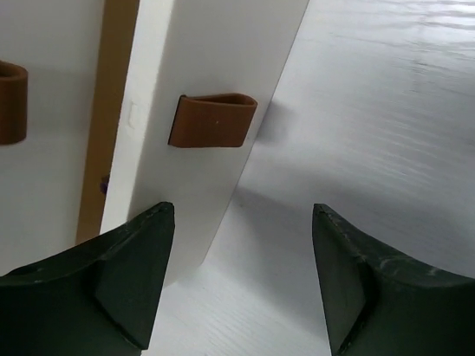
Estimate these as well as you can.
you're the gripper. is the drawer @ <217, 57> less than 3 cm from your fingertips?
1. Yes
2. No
2
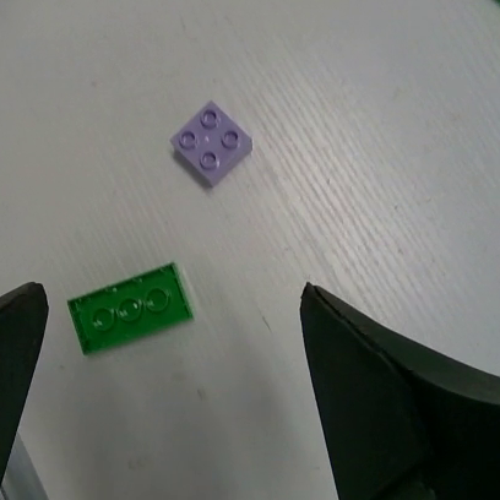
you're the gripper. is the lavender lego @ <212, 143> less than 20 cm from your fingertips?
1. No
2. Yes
2
